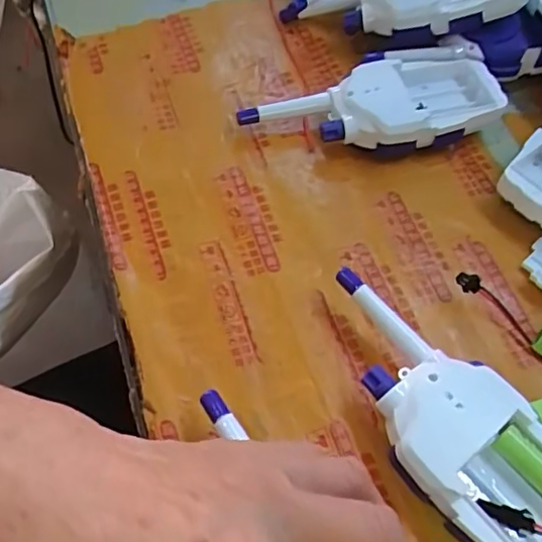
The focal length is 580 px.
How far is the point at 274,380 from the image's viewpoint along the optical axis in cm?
29.9

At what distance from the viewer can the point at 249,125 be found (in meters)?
0.383

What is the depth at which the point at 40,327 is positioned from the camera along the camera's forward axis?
47.4 cm

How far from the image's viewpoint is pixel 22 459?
200 millimetres

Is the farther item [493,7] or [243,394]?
[493,7]

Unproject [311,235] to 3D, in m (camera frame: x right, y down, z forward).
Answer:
(0.024, -0.021, 0.344)

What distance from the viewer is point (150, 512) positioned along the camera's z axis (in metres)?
0.186

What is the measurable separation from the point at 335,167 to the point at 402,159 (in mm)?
45

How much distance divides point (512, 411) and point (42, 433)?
0.652 ft

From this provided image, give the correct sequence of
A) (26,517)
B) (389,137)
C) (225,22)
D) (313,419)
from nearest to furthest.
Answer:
(26,517) → (313,419) → (389,137) → (225,22)

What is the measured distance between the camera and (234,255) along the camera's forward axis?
0.336 metres

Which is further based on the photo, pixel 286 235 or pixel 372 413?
pixel 286 235

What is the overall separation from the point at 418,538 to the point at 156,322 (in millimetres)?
165

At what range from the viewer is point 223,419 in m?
0.260

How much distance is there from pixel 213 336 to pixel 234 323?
0.014m

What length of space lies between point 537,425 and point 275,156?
220 millimetres

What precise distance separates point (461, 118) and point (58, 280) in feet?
1.077

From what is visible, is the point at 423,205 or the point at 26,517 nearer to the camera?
the point at 26,517

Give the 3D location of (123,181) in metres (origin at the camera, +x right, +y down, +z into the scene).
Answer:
(-0.091, -0.055, 0.358)

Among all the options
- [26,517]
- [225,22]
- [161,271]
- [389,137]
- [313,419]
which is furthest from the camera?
[225,22]

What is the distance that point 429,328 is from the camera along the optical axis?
0.317 meters

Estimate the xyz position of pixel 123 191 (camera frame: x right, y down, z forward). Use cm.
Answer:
(-9.0, -4.9, 35.3)

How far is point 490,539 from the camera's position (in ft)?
0.791
